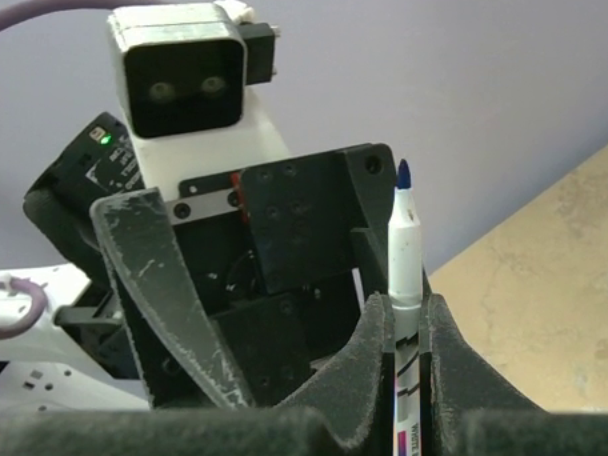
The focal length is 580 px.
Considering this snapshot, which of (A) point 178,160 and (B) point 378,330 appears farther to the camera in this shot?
(A) point 178,160

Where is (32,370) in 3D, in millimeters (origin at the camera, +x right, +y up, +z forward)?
(-214, -115, 505)

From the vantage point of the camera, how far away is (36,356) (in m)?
0.413

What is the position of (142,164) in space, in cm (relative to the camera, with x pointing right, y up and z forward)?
(-5.9, 2.3, 23.0)

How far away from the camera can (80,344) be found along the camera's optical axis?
37.0cm

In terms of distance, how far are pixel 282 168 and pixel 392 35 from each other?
0.512 metres

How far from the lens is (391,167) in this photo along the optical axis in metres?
0.229

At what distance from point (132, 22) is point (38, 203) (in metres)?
0.122

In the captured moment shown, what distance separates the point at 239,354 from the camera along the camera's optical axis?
219 mm

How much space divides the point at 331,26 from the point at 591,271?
407 mm

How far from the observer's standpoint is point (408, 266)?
0.135 m

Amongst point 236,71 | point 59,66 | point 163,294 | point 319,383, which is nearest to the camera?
point 319,383

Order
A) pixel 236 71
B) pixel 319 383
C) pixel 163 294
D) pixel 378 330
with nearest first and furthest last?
pixel 319 383 < pixel 378 330 < pixel 163 294 < pixel 236 71

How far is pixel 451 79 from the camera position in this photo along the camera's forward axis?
713mm

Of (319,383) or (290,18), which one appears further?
(290,18)

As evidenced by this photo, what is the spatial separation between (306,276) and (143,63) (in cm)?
9.4

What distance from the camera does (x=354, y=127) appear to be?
723 millimetres

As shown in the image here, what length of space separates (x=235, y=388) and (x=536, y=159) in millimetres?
707

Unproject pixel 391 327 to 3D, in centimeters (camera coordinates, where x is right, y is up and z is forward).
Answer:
(1.8, -2.0, 11.5)

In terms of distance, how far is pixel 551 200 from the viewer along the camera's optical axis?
727 mm

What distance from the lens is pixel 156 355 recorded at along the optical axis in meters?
0.208

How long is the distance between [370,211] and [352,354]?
12.7 centimetres

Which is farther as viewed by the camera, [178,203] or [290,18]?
[290,18]
